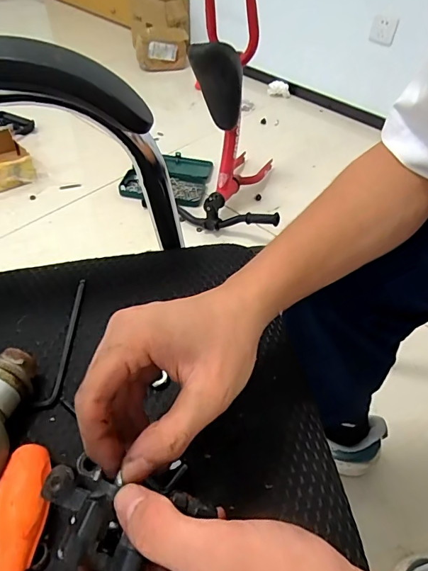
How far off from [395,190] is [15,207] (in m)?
1.137

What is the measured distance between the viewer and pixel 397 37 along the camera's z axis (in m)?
1.356

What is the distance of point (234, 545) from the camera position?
161mm

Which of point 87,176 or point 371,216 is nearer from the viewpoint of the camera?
point 371,216

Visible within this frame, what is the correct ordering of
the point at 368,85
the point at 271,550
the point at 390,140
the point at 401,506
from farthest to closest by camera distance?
the point at 368,85
the point at 401,506
the point at 390,140
the point at 271,550

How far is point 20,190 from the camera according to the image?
1189 millimetres

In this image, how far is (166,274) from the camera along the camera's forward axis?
1.328 ft

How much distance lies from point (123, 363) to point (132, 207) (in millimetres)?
1030

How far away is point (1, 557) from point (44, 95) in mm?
296

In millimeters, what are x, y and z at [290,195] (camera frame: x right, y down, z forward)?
(238, -282, 1251)

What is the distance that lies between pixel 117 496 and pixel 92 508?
0.013m

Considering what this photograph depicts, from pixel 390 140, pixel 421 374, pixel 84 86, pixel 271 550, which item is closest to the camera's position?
pixel 271 550

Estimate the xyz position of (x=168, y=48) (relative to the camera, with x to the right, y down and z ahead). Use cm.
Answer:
(-19.9, -103.0, 171.0)

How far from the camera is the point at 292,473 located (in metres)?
0.294

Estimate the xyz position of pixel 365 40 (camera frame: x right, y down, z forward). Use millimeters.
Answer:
(535, -866, 1374)

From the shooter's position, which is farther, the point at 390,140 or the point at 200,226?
the point at 200,226

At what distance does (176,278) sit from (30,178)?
989 mm

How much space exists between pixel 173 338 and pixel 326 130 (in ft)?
4.863

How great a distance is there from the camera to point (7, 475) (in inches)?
10.59

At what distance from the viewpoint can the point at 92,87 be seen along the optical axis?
289 millimetres

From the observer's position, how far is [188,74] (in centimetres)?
182.6

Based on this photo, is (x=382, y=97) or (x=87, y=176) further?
(x=382, y=97)

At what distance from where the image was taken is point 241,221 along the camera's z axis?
107.4 centimetres
